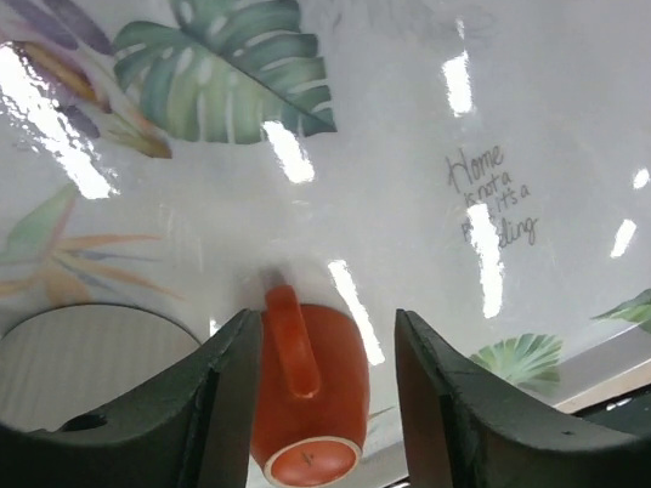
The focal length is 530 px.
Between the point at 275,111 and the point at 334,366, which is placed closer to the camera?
the point at 275,111

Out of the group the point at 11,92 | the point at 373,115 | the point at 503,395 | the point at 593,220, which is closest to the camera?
the point at 503,395

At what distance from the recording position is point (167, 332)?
206 millimetres

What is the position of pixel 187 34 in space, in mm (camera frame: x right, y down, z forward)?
(-40, -60, 152)

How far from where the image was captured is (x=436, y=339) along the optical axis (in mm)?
118

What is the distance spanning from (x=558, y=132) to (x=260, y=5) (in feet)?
0.390

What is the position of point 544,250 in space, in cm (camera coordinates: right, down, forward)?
(9.8, 0.3, 23.4)

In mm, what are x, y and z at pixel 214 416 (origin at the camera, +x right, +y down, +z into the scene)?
(-19, 29, 89)

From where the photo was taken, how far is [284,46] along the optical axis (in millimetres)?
159

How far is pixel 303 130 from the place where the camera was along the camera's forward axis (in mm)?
176

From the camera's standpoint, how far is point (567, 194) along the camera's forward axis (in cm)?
21.7

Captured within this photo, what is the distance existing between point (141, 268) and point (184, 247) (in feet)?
0.061

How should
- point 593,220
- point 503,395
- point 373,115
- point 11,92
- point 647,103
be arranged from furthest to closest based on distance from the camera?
point 593,220 → point 647,103 → point 373,115 → point 11,92 → point 503,395

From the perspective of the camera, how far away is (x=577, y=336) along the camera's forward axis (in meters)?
0.280

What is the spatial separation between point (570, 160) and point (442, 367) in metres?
0.142

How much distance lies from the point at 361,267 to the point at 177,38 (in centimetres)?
11.1

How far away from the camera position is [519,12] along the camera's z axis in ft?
0.551

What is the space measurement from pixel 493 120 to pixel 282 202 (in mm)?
81

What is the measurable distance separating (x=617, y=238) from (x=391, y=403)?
13.9cm

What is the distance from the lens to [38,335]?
0.618 feet

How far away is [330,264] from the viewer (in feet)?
0.697

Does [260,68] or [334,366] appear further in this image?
[334,366]

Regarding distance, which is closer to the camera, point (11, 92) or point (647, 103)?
point (11, 92)
